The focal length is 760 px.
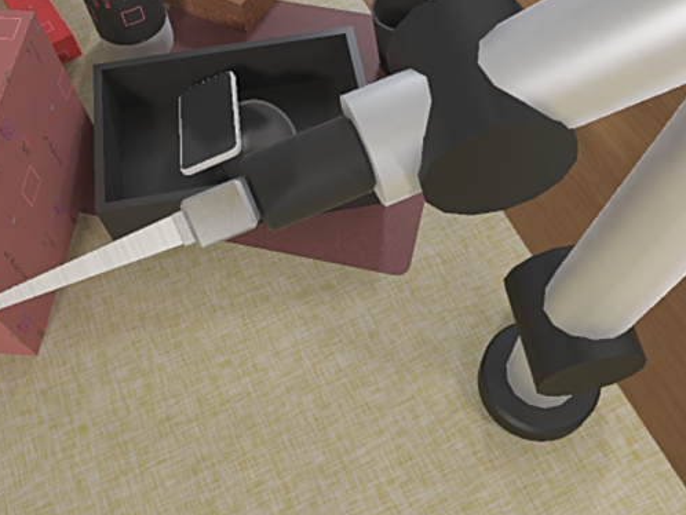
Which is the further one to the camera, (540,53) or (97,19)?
(97,19)

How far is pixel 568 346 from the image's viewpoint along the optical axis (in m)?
0.56

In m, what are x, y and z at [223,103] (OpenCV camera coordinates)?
(-0.130, -0.168, 0.831)

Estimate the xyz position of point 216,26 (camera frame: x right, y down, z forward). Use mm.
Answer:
(-164, -301, 988)

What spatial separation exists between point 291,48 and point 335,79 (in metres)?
0.08

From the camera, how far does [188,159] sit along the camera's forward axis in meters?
0.80

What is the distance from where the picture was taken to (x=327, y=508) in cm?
70.3

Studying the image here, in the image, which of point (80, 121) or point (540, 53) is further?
point (80, 121)

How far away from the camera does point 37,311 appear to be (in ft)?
2.55

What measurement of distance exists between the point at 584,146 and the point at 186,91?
701 millimetres

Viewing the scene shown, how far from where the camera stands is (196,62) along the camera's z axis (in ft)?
2.88

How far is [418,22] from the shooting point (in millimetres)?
413

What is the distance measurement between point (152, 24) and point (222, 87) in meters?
0.15

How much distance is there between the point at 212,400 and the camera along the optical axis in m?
0.76

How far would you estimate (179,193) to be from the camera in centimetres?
78.0

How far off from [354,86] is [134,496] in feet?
1.63
